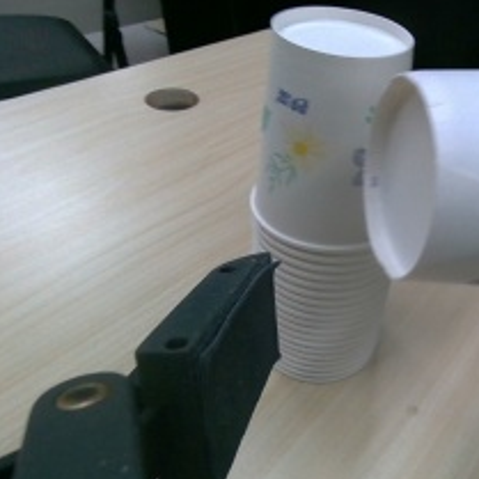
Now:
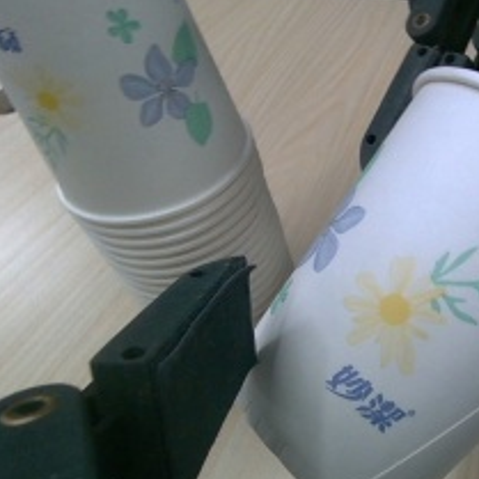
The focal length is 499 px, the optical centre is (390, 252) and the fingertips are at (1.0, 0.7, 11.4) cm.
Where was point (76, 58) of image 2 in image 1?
[337, 129]
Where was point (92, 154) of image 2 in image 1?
[306, 192]
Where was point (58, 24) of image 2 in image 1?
[339, 105]
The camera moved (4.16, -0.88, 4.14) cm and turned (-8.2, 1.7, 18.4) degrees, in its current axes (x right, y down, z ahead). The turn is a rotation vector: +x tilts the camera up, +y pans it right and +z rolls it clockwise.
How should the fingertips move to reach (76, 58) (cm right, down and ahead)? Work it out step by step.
Match in image 1: (337, 129)
Lens distortion: small
Corrected for the turn = (337, 129) rotated by (8.2, -1.7, -18.4) degrees = (270, 78)
Disparity in x = 270 - 76 = 194 px
Pixels from centre = 270 - 390 = -120 px
Depth = (focal length * move right - pixels from centre * move ahead) / disparity = (499 * 4.16 - (-120) * 4.14) / 194 = (2075.84 - (-496.8)) / 194 = 2572.64 / 194 = 13.3 cm
Right of the camera = (x - centre x) * depth / focal length = (76 - 390) * 13.3 / 499 = -8.4 cm
Down from the camera = (y - centre y) * depth / focal length = (58 - 252) * 13.3 / 499 = -5.2 cm
From the fingertips = (right, down, depth) - fingertips = (-8.4, -5.2, 13.3) - (1.0, 0.7, 11.4) = (-9.4, -5.9, 1.9) cm
Between the fingers? no
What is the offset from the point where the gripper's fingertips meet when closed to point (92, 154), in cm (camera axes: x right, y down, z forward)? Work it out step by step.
Match in image 1: (306, 192)
Lens distortion: small
Corrected for the turn = (306, 192) rotated by (8.2, -1.7, -18.4) degrees = (262, 152)
Disparity in x = 262 - 92 = 170 px
Pixels from centre = 262 - 390 = -128 px
Depth = (focal length * move right - pixels from centre * move ahead) / disparity = (499 * 4.16 - (-128) * 4.14) / 170 = (2075.84 - (-529.92)) / 170 = 2605.76 / 170 = 15.3 cm
Right of the camera = (x - centre x) * depth / focal length = (92 - 390) * 15.3 / 499 = -9.1 cm
Down from the camera = (y - centre y) * depth / focal length = (154 - 252) * 15.3 / 499 = -3.0 cm
From the fingertips = (right, down, depth) - fingertips = (-9.1, -3.0, 15.3) - (1.0, 0.7, 11.4) = (-10.1, -3.7, 3.9) cm
Between the fingers? no
